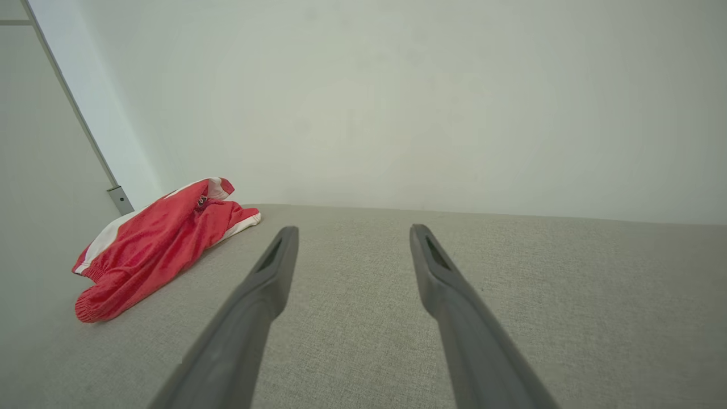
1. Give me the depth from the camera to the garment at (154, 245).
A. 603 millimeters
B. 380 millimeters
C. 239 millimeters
B
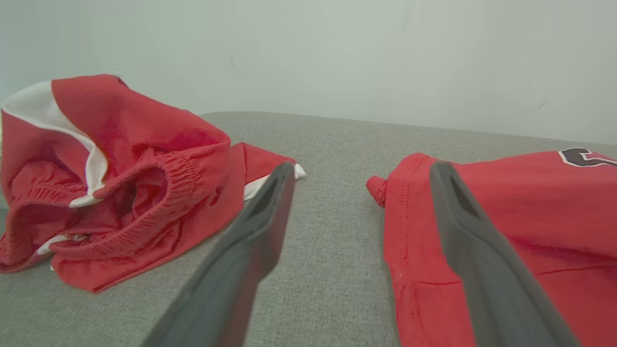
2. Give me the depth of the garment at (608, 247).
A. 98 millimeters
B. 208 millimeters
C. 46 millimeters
B
